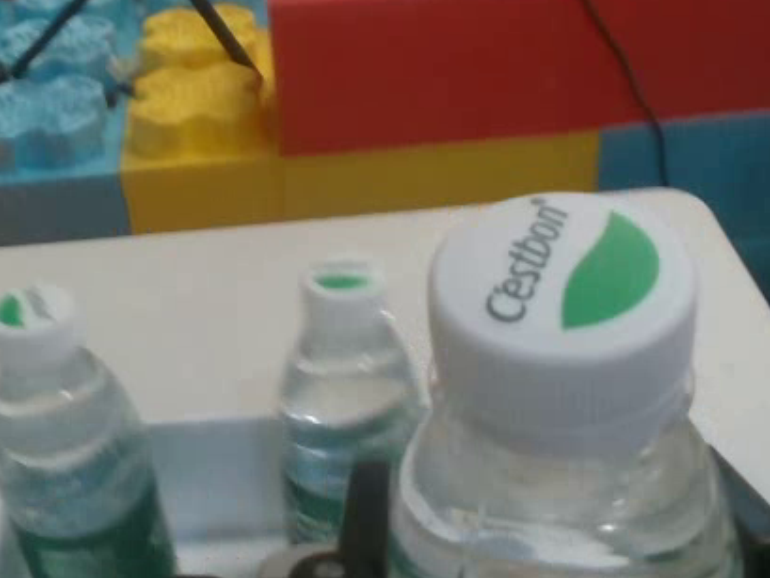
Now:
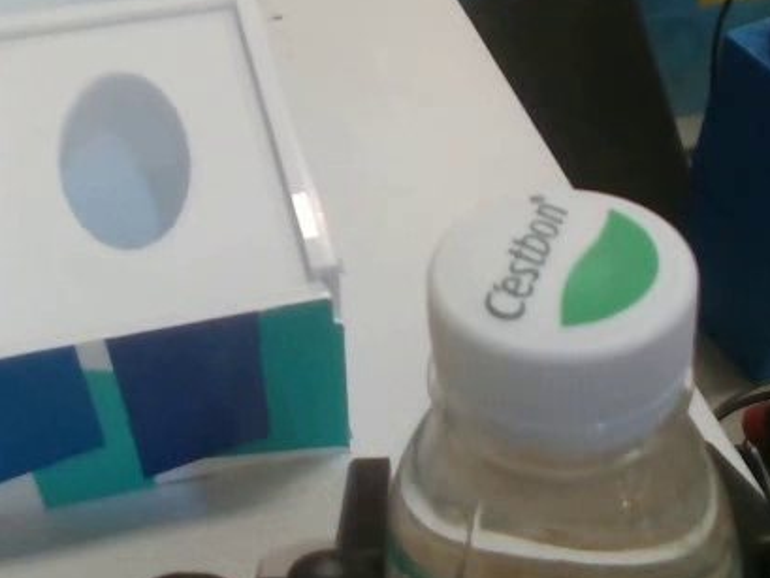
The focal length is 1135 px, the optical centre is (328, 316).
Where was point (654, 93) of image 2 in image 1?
out of view
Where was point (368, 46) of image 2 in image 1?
[762, 464]
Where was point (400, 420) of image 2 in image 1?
out of view
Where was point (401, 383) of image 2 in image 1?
out of view
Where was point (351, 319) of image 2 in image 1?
out of view
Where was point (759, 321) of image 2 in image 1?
out of view
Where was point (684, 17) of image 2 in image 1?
out of view
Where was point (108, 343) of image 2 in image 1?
out of view
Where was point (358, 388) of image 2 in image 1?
out of view
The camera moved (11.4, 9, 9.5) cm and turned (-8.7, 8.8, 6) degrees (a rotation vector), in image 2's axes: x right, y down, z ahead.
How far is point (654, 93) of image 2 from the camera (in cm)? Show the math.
Match in image 1: out of view, so can't triangulate
Depth ≈ 122.1 cm
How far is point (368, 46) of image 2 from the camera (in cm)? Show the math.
Match in image 1: (762, 464)
Lens distortion: small
With the camera's turn undone = (762, 464) rotated by (8.7, -8.8, -6) degrees = (574, 253)
Shift in y = 253 − 46 = 207 px
Pixels from centre = 253 − 316 = -63 px
Depth = (focal length × move down − pixels from centre × move ahead) / shift = (1135 × 9 − (-63) × 9.5) / 207 = (10215 − (-598.5)) / 207 = 10813.5 / 207 = 52.2 cm
